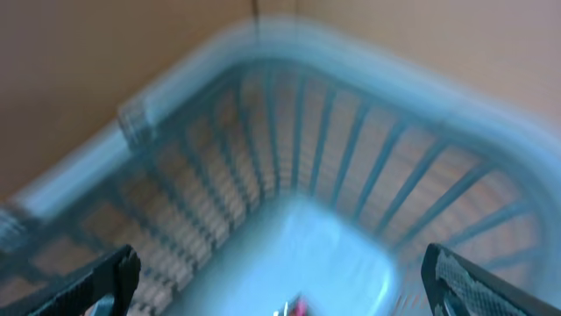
Distance from the claw tips to the basket seen at (351, 150) is estimated at 8.9 inches.
